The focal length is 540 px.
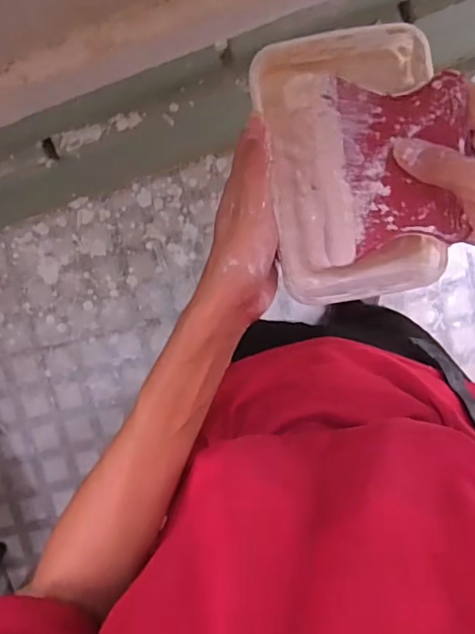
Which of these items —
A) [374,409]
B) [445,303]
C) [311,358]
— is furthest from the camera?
[445,303]

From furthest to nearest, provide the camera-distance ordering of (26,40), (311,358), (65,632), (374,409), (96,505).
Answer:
(26,40) > (311,358) > (374,409) > (96,505) > (65,632)

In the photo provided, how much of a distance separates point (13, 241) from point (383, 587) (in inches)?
56.88

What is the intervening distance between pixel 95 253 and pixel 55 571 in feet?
3.951

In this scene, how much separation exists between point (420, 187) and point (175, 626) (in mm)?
272

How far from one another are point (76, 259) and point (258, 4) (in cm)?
101.0

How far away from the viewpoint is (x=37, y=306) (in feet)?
4.937

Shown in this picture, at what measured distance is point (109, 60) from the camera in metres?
0.617

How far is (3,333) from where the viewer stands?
1521 millimetres

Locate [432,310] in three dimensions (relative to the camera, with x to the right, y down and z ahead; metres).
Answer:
(0.536, -0.017, 1.463)

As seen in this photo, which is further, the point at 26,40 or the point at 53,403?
the point at 53,403

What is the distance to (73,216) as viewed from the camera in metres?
1.461

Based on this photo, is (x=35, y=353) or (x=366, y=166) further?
(x=35, y=353)

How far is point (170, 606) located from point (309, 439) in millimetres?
162

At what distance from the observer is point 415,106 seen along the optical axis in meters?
0.312

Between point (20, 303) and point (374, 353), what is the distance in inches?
49.43

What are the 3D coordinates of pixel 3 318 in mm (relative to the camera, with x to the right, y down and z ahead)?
(-656, 4, 1512)

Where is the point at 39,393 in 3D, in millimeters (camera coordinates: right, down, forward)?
(-566, 220, 1543)

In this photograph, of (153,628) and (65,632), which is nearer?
(153,628)

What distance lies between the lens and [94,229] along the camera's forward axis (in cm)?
147.3

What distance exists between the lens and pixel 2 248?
58.15 inches

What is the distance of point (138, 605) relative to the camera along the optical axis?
0.266 m

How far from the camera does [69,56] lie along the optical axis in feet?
2.014
